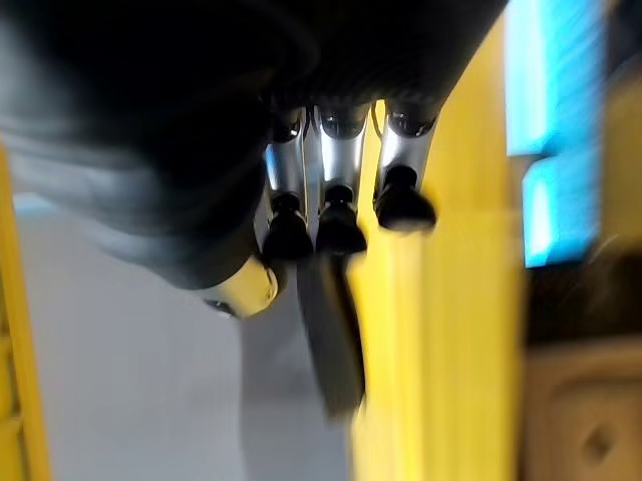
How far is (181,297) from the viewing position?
3.057ft

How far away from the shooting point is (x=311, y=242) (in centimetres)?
11.8

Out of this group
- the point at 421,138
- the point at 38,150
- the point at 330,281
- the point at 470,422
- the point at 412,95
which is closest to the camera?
the point at 38,150

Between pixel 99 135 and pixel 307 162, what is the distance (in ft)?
0.346

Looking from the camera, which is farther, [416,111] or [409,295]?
[409,295]

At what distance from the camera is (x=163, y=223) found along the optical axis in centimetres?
6.5

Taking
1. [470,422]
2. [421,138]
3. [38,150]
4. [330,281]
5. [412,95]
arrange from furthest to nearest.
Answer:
1. [470,422]
2. [330,281]
3. [421,138]
4. [412,95]
5. [38,150]

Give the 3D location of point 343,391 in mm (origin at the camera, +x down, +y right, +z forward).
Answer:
(82, 19, 180)

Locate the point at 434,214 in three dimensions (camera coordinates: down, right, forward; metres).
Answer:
(-0.014, 0.045, 0.110)

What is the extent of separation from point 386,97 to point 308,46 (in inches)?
1.02

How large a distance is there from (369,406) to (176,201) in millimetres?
202

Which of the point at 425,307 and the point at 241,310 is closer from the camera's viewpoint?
the point at 241,310

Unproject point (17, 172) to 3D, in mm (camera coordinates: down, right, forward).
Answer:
(-15, -54, 55)

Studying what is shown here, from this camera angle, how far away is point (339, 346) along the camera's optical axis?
0.544 ft

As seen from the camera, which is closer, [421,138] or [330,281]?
[421,138]

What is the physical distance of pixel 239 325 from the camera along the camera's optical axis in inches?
36.48

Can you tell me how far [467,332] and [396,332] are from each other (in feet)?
0.150

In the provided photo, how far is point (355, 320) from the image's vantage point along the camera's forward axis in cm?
16.4

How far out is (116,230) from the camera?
0.218 ft

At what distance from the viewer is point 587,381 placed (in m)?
0.404

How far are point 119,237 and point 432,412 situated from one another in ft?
0.594

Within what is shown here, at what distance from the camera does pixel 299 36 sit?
0.050 meters

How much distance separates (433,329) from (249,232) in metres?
0.134
